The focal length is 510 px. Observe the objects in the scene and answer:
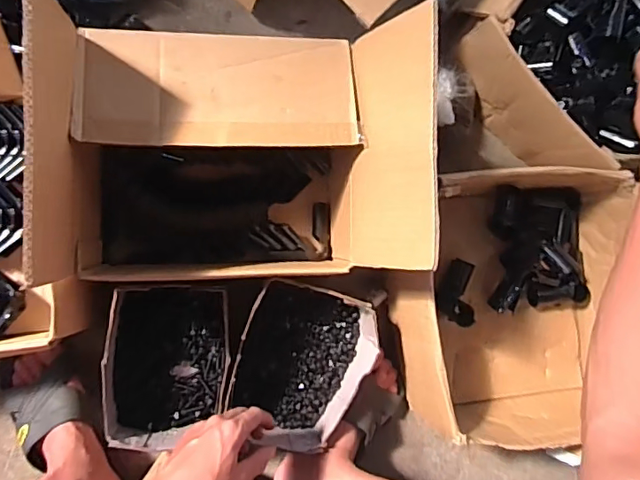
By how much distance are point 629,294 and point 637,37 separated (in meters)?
0.44

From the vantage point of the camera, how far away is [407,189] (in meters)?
0.52

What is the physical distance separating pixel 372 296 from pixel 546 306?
270 mm

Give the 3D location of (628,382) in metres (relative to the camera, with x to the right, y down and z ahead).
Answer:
(0.236, 0.109, 0.403)

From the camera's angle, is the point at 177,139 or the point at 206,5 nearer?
the point at 177,139

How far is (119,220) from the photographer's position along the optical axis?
0.66 m

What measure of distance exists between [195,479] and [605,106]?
68.5 cm

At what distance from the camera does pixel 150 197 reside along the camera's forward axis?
0.67 metres

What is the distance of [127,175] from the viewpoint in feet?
2.15

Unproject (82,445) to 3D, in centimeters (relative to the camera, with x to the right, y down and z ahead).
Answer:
(-28.8, 24.8, 61.4)

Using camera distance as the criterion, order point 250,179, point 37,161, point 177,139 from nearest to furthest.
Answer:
point 37,161, point 177,139, point 250,179

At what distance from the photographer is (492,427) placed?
0.69 meters

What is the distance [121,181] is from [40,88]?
233 mm

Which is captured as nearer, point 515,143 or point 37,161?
point 37,161

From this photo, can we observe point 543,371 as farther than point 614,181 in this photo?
Yes

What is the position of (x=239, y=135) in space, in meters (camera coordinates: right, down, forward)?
(-0.089, -0.116, 0.555)

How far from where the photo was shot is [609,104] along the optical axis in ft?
2.29

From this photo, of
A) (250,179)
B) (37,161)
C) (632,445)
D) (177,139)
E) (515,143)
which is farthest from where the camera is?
(515,143)

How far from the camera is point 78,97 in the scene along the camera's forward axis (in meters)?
0.52

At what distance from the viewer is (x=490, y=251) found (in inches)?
29.92

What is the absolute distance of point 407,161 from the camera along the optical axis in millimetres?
515

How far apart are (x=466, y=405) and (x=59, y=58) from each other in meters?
0.68

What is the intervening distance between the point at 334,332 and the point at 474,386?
0.744 ft
